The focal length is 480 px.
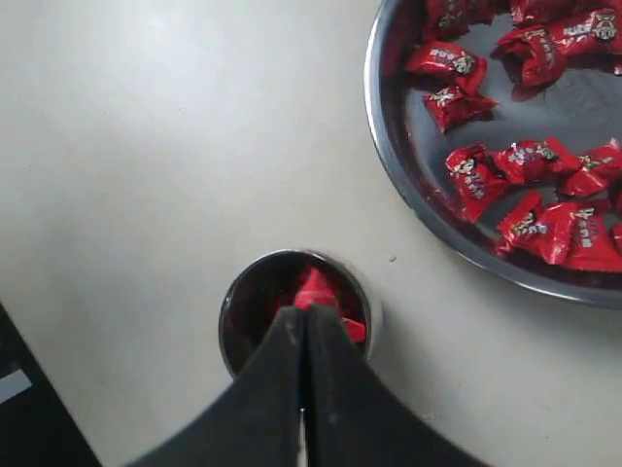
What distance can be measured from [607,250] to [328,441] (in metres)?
0.229

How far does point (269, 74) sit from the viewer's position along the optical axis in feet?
1.058

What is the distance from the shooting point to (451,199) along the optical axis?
0.900 ft

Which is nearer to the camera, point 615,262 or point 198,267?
point 615,262

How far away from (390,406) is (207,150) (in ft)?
0.883

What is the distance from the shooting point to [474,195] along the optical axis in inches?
10.36

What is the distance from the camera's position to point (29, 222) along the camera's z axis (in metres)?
0.336

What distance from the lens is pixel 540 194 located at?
0.856 ft

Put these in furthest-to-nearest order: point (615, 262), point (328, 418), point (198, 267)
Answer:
1. point (198, 267)
2. point (615, 262)
3. point (328, 418)

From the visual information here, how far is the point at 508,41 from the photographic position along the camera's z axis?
0.280 meters

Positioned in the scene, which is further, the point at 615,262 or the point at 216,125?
the point at 216,125

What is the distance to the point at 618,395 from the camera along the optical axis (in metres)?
0.253

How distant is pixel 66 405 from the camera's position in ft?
1.012

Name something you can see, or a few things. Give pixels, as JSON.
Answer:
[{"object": "single candy", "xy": [314, 288]}]

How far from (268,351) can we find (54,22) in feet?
1.207

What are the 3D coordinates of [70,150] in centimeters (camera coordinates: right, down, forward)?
(-16.8, -4.5, 34.0)

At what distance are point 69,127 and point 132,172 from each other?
6.2 centimetres

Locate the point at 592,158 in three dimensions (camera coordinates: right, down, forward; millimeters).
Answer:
(150, -29, 256)
